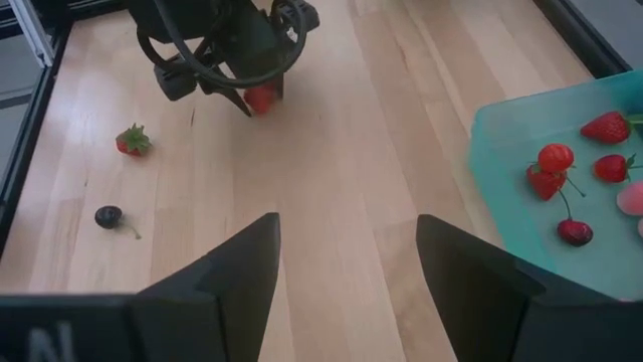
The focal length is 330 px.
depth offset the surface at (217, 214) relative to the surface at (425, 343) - 9 cm.
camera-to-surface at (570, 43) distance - 39 cm.
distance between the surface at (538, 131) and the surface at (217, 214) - 35 cm.
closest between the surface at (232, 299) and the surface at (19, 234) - The surface at (232, 299).
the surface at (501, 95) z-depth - 38 cm.
